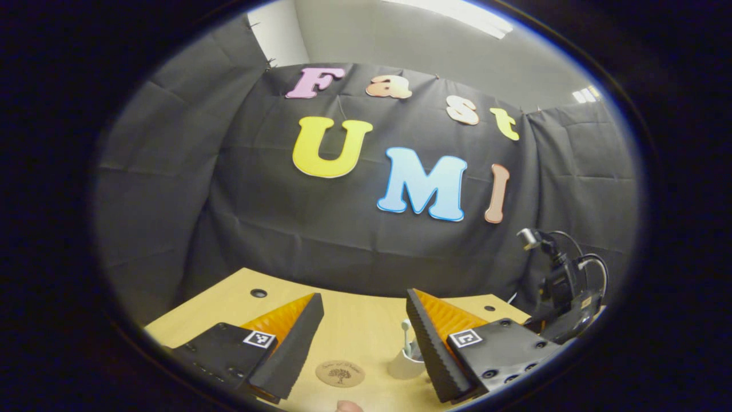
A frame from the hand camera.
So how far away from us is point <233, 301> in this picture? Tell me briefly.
Point <233, 301> appears at a camera distance of 371 millimeters.
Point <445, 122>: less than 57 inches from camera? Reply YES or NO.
YES.
